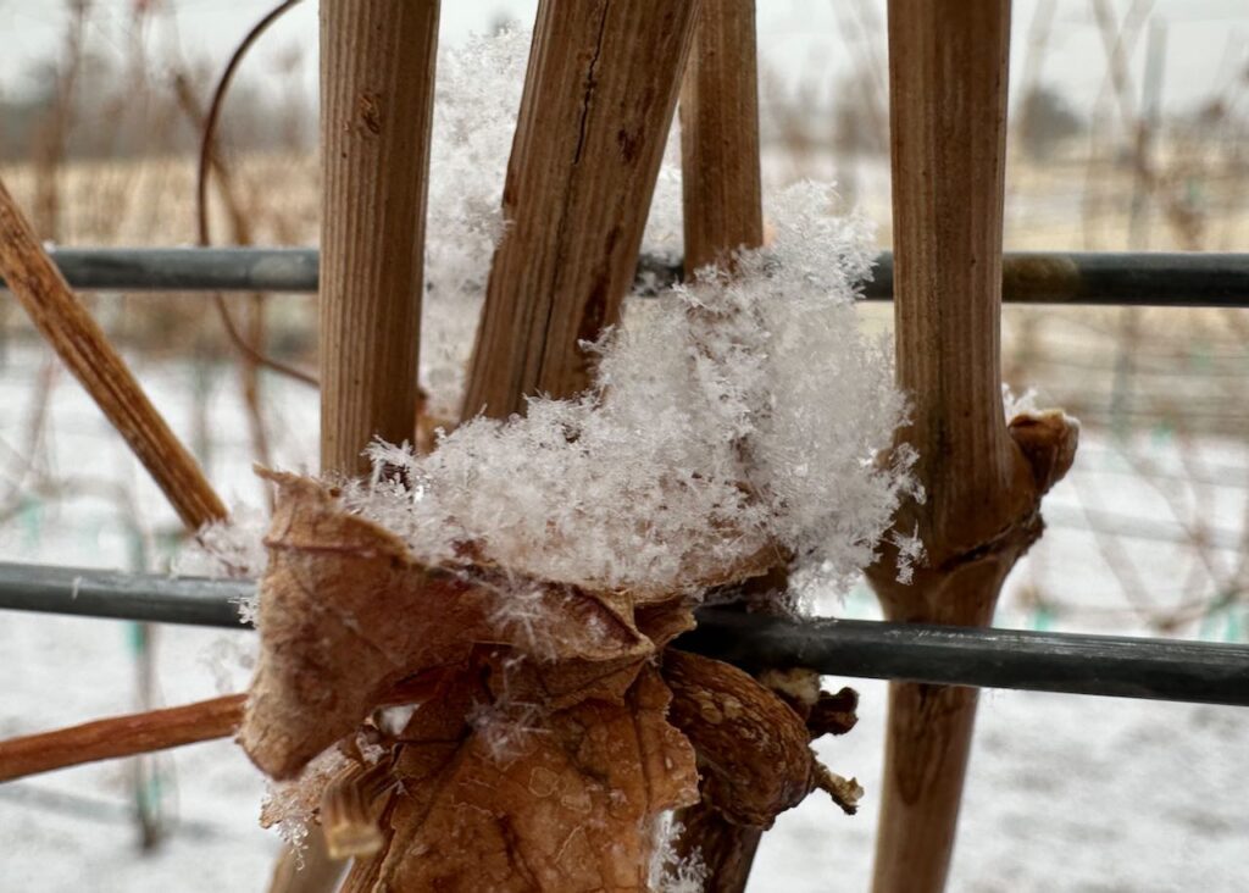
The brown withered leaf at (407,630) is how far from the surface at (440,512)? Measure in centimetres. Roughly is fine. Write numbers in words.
One centimetre.
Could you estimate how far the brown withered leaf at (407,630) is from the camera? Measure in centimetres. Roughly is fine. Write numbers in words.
Thirteen centimetres.
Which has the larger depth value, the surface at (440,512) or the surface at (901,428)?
The surface at (901,428).
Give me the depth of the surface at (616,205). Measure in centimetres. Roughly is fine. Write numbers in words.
Fourteen centimetres.
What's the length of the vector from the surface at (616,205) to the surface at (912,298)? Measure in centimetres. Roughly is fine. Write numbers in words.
Three centimetres.
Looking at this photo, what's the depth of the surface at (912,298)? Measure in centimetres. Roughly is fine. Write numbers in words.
Fourteen centimetres.
